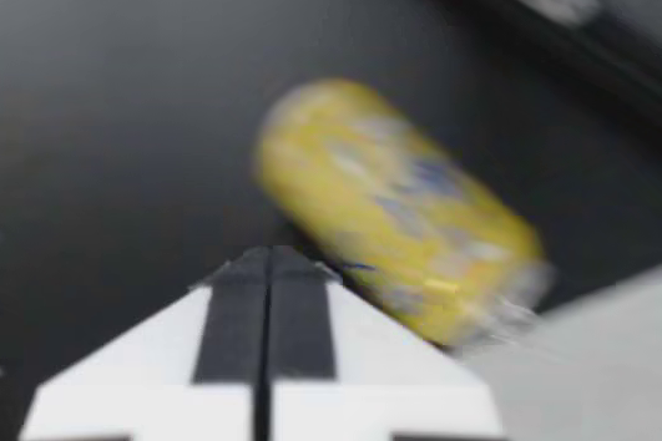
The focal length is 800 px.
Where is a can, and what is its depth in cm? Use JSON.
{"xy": [400, 209], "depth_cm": 31.4}
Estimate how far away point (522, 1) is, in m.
0.423
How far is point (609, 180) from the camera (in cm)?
38.2
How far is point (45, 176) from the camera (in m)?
0.406
